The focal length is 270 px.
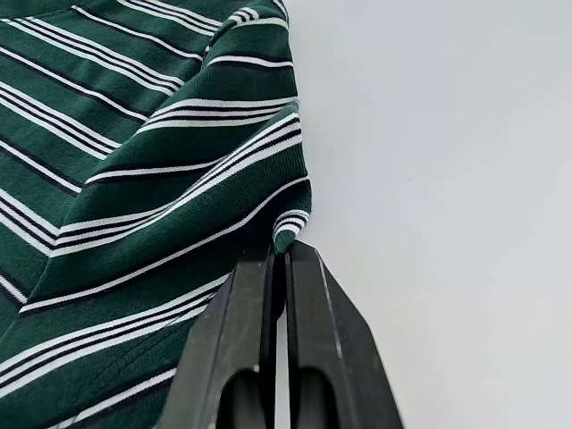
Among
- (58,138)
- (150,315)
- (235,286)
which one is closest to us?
(235,286)

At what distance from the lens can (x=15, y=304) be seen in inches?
3.74

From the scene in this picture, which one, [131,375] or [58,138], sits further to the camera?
[58,138]

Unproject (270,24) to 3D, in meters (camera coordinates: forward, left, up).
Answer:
(0.118, 0.006, 0.089)

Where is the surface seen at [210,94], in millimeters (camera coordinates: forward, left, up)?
(106, 29, 53)

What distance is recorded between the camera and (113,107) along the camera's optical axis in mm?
132

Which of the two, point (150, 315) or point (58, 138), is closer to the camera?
point (150, 315)

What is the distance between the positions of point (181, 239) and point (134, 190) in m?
0.028

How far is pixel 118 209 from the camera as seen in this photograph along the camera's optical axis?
3.93 inches

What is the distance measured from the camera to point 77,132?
4.96 inches

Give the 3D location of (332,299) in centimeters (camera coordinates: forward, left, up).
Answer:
(6.5, -1.2, -1.7)

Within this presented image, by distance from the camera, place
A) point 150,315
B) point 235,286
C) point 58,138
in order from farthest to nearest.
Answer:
point 58,138
point 150,315
point 235,286

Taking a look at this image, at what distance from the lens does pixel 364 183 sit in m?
0.115

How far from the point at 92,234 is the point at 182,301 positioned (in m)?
0.040

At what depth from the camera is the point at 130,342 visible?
0.285 ft

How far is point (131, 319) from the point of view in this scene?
3.58 inches

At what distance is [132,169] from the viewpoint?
0.100 m

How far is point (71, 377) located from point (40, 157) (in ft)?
0.321

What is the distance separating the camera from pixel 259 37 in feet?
0.379

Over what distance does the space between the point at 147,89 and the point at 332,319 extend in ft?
0.463

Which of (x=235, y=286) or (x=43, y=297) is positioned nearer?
(x=235, y=286)

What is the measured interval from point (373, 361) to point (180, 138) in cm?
9.7
